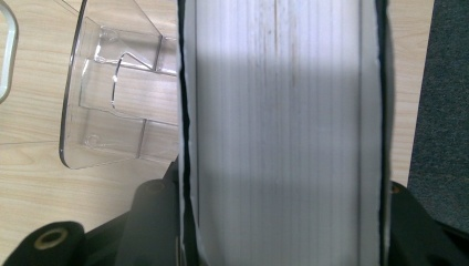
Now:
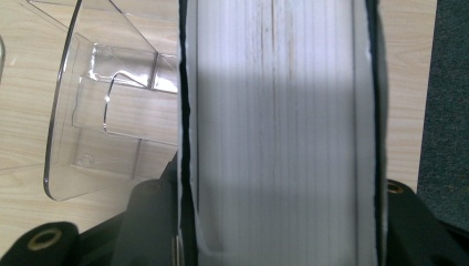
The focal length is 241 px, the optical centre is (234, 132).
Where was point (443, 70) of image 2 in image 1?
[445, 60]
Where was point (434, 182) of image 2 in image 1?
[432, 171]
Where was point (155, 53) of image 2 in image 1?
[159, 36]
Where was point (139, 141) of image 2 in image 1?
[144, 121]
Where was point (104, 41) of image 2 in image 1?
[110, 24]
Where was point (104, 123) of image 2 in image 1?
[112, 105]
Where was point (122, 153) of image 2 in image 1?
[128, 133]
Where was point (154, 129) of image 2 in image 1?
[158, 110]
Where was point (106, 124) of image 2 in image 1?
[114, 106]
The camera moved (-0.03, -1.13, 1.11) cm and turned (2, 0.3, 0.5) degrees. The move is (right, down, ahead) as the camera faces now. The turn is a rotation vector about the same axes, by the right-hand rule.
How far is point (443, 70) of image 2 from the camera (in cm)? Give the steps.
Match in image 1: (445, 60)
Lens distortion: small
Corrected for the turn = (445, 60) rotated by (-2, -0.3, -0.5) degrees = (440, 68)
Shift in x = 440 - 443 = -3 px, too small to triangulate
Depth by eye ~ 89.3 cm
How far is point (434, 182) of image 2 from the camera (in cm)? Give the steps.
Match in image 1: (432, 171)
Lens distortion: small
Corrected for the turn = (432, 171) rotated by (-2, -0.3, -0.5) degrees = (431, 178)
Shift in y = 178 - 182 = -4 px, too small to triangulate
Depth by eye ~ 88.2 cm
